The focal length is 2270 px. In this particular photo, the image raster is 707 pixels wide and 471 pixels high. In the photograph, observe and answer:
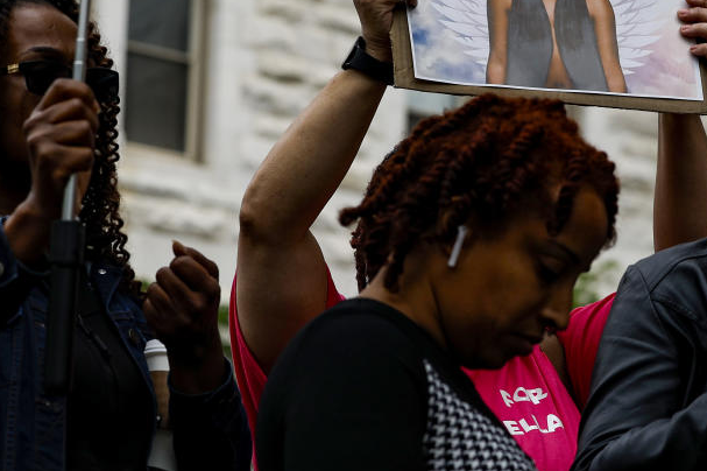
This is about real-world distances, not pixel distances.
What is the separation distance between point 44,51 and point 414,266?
1.14 metres

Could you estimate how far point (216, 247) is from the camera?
1748 centimetres

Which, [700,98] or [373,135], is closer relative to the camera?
[700,98]

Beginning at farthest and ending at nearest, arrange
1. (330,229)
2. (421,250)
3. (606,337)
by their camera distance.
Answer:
1. (330,229)
2. (606,337)
3. (421,250)

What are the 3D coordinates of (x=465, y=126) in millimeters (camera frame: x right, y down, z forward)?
(184, -179, 3728)

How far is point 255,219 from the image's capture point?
15.6ft

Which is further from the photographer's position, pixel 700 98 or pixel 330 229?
pixel 330 229

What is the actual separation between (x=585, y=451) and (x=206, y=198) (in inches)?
530

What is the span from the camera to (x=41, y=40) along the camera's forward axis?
4.64 meters

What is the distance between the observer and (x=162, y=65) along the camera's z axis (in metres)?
18.0

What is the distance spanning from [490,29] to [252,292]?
2.43 ft

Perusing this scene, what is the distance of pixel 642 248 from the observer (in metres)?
19.3

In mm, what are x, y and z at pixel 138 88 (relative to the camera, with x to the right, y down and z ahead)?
(-1682, -1152, 17848)

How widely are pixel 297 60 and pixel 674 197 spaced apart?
43.2ft

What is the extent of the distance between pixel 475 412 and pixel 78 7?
146 cm

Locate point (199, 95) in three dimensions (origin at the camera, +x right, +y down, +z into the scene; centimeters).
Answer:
(-122, -111, 1804)

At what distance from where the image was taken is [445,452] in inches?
138

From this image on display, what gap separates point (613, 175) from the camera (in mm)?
3730

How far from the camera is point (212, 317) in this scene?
472 cm

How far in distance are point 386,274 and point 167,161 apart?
1404 cm

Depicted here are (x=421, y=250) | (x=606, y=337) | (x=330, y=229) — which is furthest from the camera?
(x=330, y=229)

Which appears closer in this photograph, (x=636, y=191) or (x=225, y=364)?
(x=225, y=364)

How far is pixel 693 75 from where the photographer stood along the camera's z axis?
15.2ft
